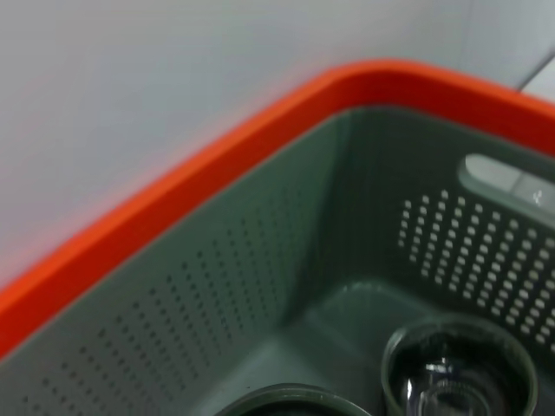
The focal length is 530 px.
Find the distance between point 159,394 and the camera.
I'd say 318 mm.
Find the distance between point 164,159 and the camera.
I'd say 236 mm.
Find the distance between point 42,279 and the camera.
I'd say 213 mm.
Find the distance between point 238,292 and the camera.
I'd say 318 mm.
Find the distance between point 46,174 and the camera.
I'd say 203 mm.
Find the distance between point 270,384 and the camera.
I'd say 360 mm.
